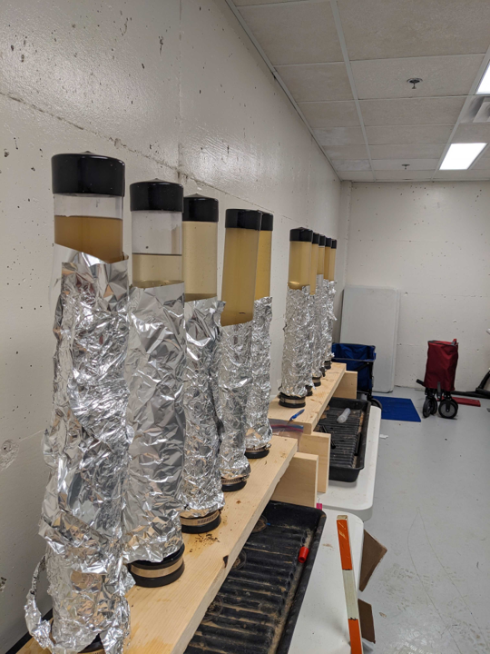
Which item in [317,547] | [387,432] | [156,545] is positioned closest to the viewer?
[156,545]

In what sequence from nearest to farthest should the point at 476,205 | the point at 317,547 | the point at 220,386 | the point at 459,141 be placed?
the point at 220,386, the point at 317,547, the point at 459,141, the point at 476,205

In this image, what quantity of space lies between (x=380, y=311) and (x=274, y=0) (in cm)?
387

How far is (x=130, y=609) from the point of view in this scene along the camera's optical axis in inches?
24.9

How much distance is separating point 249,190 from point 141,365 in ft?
4.54

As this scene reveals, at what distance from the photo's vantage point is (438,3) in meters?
1.52

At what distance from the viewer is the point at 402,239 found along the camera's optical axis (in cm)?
510

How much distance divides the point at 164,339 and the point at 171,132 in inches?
30.1

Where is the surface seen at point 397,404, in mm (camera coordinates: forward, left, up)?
(4598, -1476, -749)

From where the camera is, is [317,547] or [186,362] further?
[317,547]

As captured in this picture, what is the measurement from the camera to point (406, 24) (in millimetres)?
1674

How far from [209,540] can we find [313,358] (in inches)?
53.7

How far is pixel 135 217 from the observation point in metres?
0.63

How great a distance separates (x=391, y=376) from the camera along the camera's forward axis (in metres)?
5.05

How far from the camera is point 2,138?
677 millimetres

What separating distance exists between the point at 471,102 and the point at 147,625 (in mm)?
2682

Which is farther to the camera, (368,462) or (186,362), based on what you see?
(368,462)

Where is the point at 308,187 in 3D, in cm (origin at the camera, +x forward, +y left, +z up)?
(312, -41, 91)

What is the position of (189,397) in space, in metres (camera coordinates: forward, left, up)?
(0.76, 0.09, -0.11)

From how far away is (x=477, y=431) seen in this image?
394 centimetres

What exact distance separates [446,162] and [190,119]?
325 cm

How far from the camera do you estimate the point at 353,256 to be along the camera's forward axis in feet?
17.4

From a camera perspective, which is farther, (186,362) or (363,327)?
(363,327)
